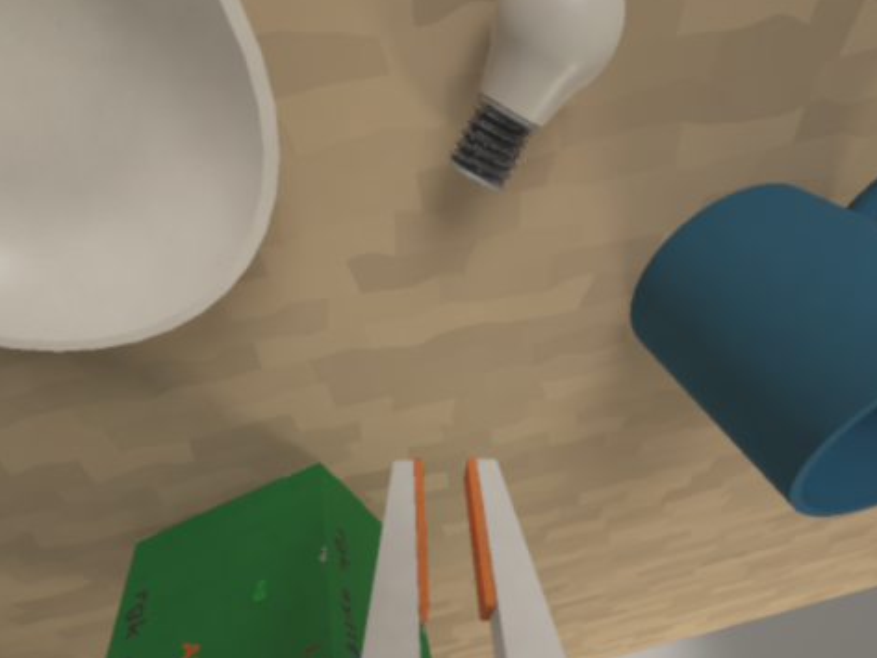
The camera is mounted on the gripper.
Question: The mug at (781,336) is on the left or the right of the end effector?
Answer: right

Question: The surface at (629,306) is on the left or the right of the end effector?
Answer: right

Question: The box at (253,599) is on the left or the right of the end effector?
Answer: left

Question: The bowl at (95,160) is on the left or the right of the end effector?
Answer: left

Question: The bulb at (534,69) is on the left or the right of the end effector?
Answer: right

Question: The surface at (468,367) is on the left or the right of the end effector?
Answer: right

